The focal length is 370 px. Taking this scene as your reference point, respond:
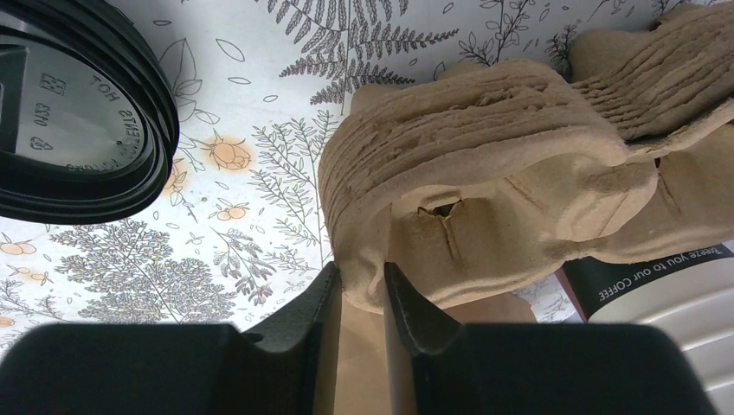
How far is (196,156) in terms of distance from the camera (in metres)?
0.182

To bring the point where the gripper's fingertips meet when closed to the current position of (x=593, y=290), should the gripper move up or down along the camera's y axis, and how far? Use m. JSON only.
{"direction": "down", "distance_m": 0.026}

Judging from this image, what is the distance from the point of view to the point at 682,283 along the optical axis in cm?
18.1

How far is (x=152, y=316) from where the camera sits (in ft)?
0.954

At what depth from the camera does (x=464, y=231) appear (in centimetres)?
17.9

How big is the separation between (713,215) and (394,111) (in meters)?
0.168

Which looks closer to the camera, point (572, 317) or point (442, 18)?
point (442, 18)

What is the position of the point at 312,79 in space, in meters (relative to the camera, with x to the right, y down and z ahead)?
(-0.025, -0.058, 0.163)

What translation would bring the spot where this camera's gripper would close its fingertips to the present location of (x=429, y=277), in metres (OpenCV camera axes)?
(0.031, 0.012, 0.024)

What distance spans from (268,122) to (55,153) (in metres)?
0.083

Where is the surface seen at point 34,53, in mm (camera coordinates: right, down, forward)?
(-100, -47, 111)

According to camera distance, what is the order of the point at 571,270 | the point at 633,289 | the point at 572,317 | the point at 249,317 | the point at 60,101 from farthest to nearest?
the point at 572,317 > the point at 249,317 > the point at 571,270 > the point at 633,289 > the point at 60,101

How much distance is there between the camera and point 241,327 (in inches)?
13.31

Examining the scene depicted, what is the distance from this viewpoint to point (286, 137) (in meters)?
0.184

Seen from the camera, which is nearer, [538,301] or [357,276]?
[357,276]

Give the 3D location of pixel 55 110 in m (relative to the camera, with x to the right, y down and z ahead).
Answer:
(-0.107, -0.035, 0.125)

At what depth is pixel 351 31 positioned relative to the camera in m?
0.150

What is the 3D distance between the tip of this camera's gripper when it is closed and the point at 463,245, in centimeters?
5.4

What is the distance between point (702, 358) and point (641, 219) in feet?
0.216

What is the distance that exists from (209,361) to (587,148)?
125mm

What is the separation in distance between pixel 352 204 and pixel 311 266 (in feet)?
0.531

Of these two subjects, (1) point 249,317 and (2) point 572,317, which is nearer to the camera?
(1) point 249,317

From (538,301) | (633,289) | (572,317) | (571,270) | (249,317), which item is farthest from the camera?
(572,317)

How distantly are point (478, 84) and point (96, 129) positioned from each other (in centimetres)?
13.6

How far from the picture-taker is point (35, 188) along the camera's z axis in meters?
0.147

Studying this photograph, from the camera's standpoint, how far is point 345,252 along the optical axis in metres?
0.137

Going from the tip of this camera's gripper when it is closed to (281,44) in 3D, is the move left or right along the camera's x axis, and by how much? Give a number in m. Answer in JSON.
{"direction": "left", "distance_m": 0.033}
